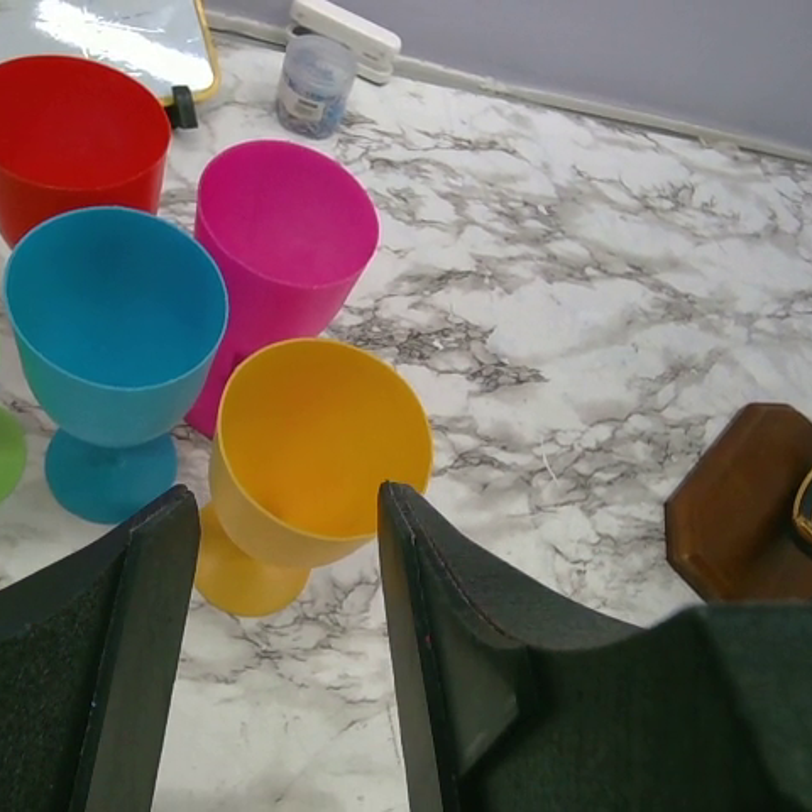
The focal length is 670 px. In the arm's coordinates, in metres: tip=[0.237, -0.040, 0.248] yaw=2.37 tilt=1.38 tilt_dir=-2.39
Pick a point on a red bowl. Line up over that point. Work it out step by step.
Red bowl: pixel (66, 134)
Spot straight below the gripper: (188, 656)
Gap right in the image ≈ -0.088 m
Gap up in the image ≈ 0.210 m
Image right, in the arm's axes = (cos(yaw), sin(yaw)) = (cos(2.37), sin(2.37)) = (-0.717, 0.697)
Image up, in the arm's axes = (-sin(yaw), cos(yaw)) = (-0.697, -0.717)
Move = gap right * image right + gap up * image up = -0.088 * (-0.717, 0.697) + 0.210 * (-0.697, -0.717) = (-0.083, -0.212) m
New position = tip + move = (0.237, -0.040) + (-0.083, -0.212) = (0.154, -0.252) m
Length of the move = sqrt((-0.083)^2 + (-0.212)^2) = 0.228 m
Lined up already (within 0.02 m)? 0.228 >= 0.02, so no
